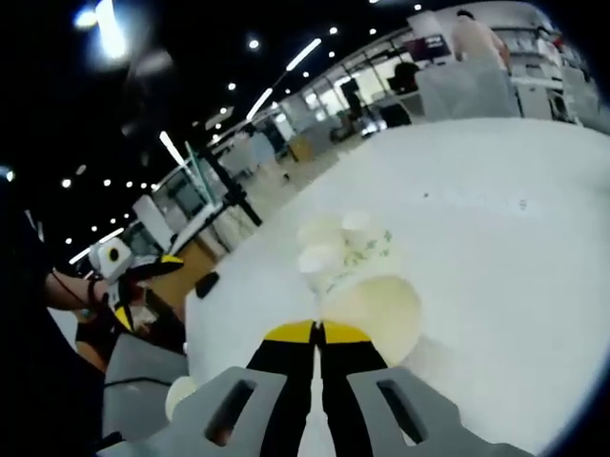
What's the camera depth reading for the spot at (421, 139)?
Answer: It's about 60.8 cm away.
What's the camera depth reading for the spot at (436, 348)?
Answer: It's about 15.3 cm away.
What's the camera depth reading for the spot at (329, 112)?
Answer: It's about 478.1 cm away.
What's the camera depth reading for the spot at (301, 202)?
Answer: It's about 67.4 cm away.
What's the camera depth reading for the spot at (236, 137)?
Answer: It's about 481.0 cm away.
